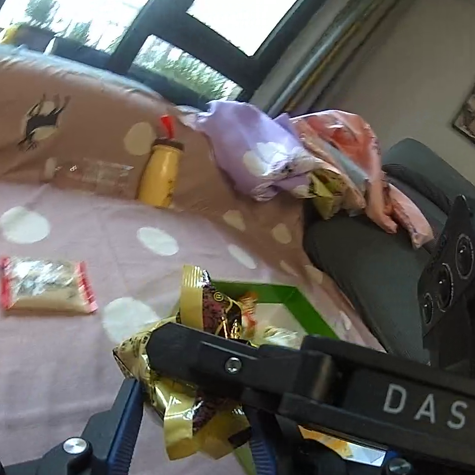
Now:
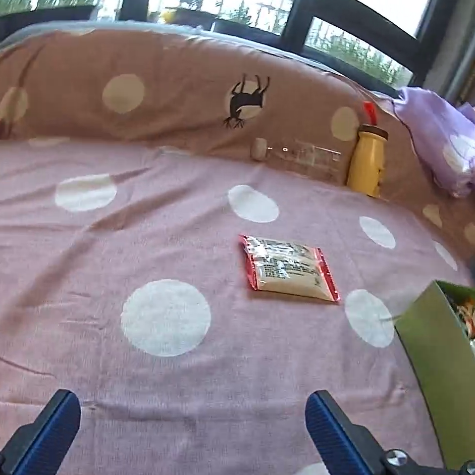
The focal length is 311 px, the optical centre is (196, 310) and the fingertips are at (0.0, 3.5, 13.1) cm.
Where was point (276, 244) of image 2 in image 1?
[36, 263]
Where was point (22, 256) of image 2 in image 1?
out of view
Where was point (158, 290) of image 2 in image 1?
out of view
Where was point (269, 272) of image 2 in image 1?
[21, 291]
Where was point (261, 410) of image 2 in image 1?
[9, 420]
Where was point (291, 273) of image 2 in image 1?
[44, 289]
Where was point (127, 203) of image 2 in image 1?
out of view
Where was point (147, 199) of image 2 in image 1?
out of view
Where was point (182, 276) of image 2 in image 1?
out of view
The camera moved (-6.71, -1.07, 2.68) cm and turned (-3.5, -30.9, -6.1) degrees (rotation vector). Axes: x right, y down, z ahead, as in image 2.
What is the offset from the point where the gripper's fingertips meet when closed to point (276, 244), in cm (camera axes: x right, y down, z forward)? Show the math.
Match in image 1: (36, 263)
Lens distortion: too large to triangulate
Depth ≈ 29.2 cm
Right of the camera ≈ 7.9 cm
Down from the camera ≈ -6.5 cm
From the fingertips = (right, down, depth) - fingertips = (7.9, -6.5, 29.2) - (0.0, 3.5, 13.1) = (7.9, -10.0, 16.1) cm
Between the fingers? no
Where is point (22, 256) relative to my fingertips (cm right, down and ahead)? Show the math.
Match in image 1: out of view, so can't triangulate
Depth ≈ 22.6 cm
Right of the camera ≈ -14.4 cm
Down from the camera ≈ -4.5 cm
From the fingertips = (right, down, depth) - fingertips = (-14.4, -4.5, 22.6) - (0.0, 3.5, 13.1) = (-14.4, -8.0, 9.5) cm
Between the fingers? no
